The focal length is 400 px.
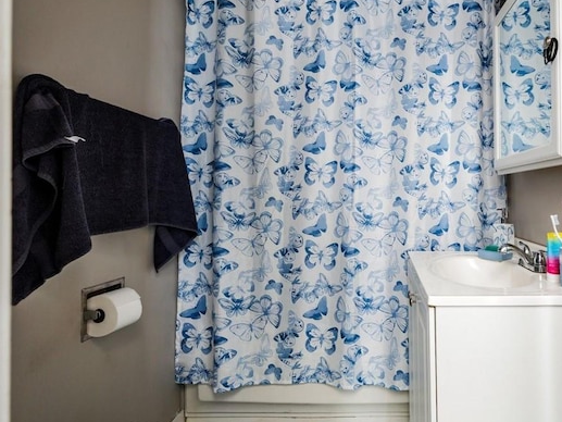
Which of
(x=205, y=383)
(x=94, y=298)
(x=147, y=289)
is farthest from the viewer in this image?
(x=205, y=383)

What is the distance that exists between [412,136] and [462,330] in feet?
3.61

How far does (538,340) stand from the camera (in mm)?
996

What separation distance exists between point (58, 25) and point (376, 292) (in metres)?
1.59

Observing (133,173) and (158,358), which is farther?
(158,358)

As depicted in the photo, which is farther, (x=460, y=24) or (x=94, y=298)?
(x=460, y=24)

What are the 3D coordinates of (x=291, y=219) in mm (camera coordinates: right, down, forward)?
(53, 40, 1923)

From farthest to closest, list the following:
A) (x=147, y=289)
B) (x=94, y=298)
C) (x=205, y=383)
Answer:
(x=205, y=383) > (x=147, y=289) > (x=94, y=298)

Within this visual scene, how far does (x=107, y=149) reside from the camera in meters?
1.33

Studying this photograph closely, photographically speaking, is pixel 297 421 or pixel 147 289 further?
pixel 297 421

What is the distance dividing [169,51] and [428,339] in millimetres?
1601

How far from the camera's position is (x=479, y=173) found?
1.87 metres

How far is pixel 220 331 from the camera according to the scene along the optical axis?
75.3 inches

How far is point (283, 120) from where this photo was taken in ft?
6.30

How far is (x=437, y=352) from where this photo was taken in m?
1.03

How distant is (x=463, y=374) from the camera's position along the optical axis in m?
1.01

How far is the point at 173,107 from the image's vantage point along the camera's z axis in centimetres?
191

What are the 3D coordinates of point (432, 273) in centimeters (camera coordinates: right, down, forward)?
(51, 21, 135)

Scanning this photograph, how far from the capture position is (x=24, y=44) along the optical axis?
1.04 metres

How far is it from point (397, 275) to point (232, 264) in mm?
785

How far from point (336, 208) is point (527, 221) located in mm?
811

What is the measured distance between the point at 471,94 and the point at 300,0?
3.01ft

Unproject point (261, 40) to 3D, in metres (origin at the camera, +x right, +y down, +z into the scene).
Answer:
(-0.09, -0.80, 1.91)
